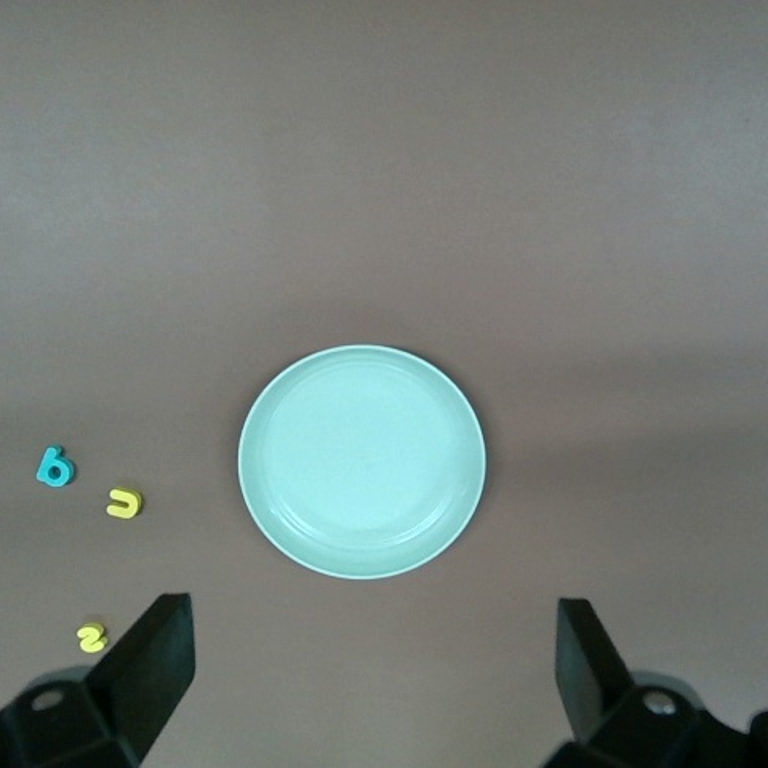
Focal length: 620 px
[request] What's the left-right separation from the fingertips to the blue plate at pixel (362,444)?
A: right 0.035m
B: left 0.035m
[reply] B
[request] How far must I push the gripper forward so the fingertips line up with the blue plate at pixel (362,444)?
A: 1.072m
B: 0.203m
C: 0.615m
D: 0.353m
[reply] D
